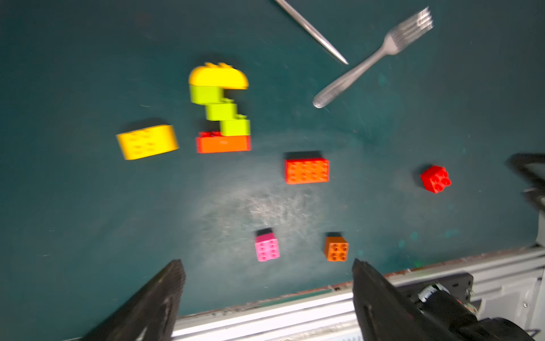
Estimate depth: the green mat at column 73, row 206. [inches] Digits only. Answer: 10.5
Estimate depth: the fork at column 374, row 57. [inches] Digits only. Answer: 11.3
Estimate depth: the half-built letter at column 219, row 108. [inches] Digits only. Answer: 9.5
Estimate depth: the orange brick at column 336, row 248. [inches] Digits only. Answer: 12.7
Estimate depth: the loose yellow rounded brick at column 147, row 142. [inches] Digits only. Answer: 9.7
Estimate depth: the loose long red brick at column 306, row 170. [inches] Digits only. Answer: 11.4
